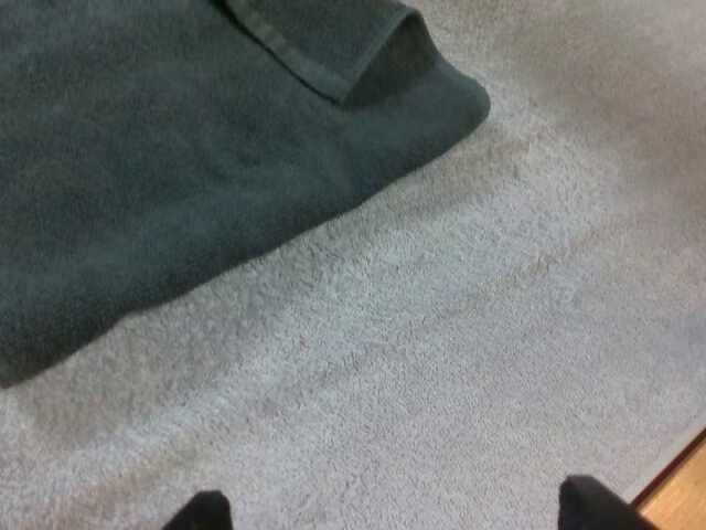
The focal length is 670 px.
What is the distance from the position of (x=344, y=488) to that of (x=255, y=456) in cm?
4.3

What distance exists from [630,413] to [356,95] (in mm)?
230

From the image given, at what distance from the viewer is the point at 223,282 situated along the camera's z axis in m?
0.303

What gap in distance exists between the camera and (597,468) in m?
0.358

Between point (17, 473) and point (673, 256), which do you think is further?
point (673, 256)

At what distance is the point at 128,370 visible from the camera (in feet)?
0.911

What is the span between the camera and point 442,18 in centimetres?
38.7

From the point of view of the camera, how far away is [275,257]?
0.316 meters

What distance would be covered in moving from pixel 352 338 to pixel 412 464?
0.065m

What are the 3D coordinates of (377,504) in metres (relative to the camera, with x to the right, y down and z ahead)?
(0.004, 0.102, 0.305)

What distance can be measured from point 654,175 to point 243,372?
11.55 inches

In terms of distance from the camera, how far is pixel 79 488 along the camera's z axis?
0.259 metres

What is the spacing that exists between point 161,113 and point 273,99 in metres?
0.055

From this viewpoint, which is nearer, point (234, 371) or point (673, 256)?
point (234, 371)

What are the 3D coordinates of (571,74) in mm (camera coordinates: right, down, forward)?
(125, -126, 421)

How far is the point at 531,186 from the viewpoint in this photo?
38.6 centimetres

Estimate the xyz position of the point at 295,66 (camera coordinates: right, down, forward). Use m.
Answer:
(-0.038, -0.108, 0.346)

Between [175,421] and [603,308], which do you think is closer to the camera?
[175,421]

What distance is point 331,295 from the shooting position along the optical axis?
0.321 m

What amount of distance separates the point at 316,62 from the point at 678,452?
29.4 centimetres

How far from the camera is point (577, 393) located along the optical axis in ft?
1.196
